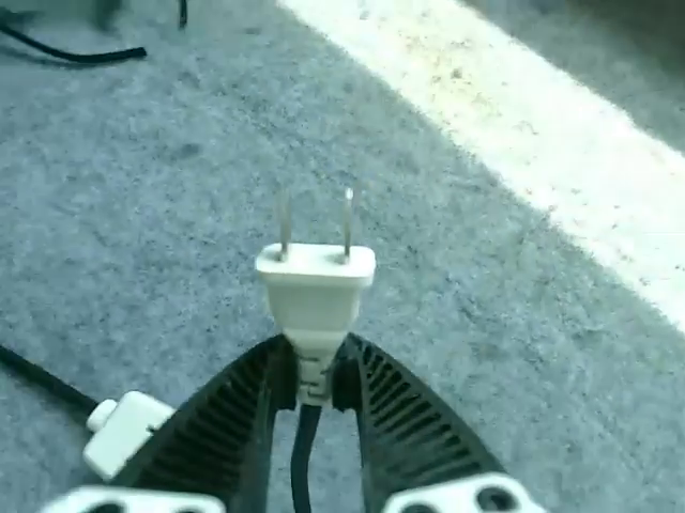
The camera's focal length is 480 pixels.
the carpet at pixel (514, 322) camera depth: 20.9 cm
distance from camera to the point at (333, 300): 10.9 cm
estimated depth of the point at (655, 327): 21.5 cm
the point at (62, 173) distance to camera: 21.3 cm
the point at (538, 291) range from camera: 21.6 cm
sensor-to-point at (633, 282) distance: 22.2 cm
the point at (655, 327)–the carpet at pixel (514, 322) distance: 6.5 cm
